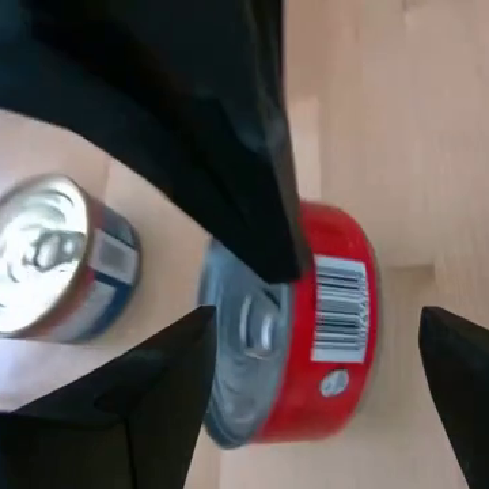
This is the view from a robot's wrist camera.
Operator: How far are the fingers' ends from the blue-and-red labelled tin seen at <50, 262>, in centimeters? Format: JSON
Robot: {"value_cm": 16.0}
